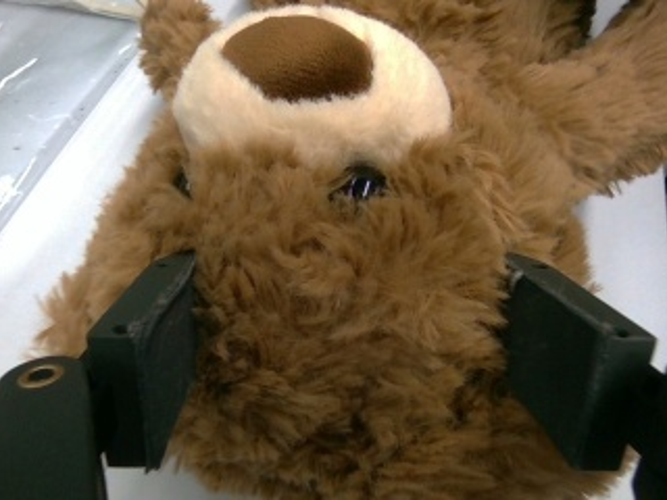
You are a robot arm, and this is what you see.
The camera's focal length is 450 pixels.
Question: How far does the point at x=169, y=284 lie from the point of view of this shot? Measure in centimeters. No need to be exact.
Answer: 8

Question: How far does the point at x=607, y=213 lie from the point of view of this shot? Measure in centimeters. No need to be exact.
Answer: 21

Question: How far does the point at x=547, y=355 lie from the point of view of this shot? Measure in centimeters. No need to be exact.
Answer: 8

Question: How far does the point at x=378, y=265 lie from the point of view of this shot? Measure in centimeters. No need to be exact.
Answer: 9

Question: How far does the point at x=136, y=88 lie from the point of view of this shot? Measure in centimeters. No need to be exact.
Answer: 26

